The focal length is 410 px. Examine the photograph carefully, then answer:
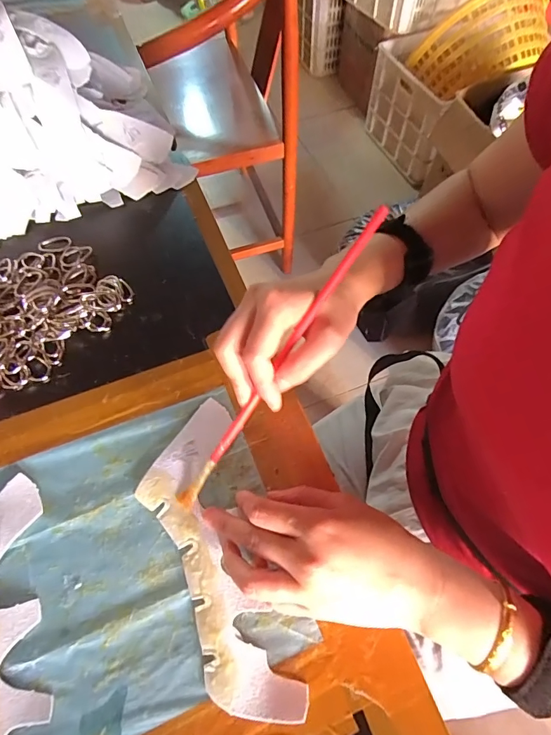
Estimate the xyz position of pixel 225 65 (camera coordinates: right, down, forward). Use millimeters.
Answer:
(-132, -803, 1089)

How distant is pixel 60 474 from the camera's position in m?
0.328

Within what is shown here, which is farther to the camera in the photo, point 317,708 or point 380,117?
point 380,117

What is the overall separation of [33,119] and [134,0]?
2295 millimetres

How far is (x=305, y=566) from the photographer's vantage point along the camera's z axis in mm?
254

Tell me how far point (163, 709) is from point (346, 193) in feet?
5.567

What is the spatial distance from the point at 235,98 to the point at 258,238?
0.436m

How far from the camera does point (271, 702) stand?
0.257m

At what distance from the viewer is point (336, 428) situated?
21.48 inches

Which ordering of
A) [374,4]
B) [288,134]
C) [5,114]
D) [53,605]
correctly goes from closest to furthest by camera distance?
[53,605]
[5,114]
[288,134]
[374,4]

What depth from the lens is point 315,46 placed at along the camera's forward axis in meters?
1.784

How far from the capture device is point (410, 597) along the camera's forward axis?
258 millimetres

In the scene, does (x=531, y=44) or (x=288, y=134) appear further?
(x=531, y=44)

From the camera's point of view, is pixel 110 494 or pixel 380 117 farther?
pixel 380 117

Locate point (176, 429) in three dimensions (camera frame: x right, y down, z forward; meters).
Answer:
(-0.084, 0.052, 0.345)

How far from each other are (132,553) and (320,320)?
218mm

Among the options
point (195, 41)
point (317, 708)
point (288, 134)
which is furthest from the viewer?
point (288, 134)

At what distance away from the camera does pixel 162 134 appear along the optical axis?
476 mm

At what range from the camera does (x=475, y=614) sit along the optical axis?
0.821 ft

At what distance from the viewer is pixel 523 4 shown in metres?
1.295

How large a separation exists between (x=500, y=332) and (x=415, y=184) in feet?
5.004

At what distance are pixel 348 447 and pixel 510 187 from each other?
327mm

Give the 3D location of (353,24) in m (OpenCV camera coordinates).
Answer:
(0.306, -1.338, 1.596)
